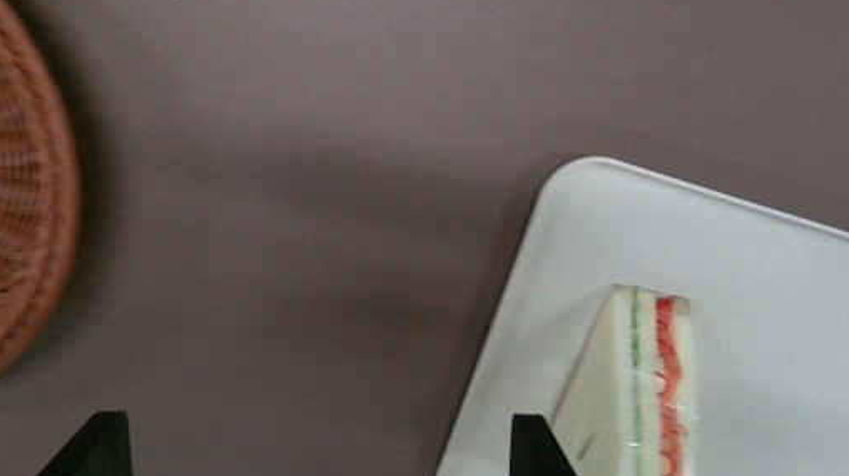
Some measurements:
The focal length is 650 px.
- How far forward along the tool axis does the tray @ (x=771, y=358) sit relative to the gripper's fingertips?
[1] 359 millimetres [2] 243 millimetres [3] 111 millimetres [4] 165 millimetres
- 2
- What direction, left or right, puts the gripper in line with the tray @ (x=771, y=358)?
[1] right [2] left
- 1
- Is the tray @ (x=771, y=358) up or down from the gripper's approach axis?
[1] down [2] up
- 1
